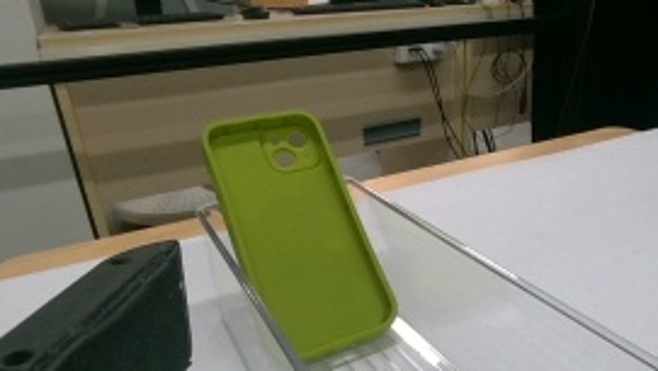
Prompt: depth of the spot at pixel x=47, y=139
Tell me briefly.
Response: Maybe 1.32 m.

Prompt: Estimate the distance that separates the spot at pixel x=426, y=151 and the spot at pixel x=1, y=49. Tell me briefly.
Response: About 1.28 m apart.

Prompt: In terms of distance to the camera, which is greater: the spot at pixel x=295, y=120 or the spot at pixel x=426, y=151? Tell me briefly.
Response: Looks like the spot at pixel x=426, y=151.

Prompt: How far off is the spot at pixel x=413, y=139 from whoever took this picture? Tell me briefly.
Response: 1.77 m.

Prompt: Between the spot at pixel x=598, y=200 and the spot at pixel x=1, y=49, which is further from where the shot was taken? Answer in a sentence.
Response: I think the spot at pixel x=1, y=49.

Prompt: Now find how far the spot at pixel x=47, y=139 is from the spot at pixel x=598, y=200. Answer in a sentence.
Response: I get 1.26 m.

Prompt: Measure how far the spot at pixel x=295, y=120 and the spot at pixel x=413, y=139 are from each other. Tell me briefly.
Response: Estimated: 1.46 m.

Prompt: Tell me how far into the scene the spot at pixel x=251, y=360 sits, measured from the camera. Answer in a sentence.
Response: That's 0.28 m.

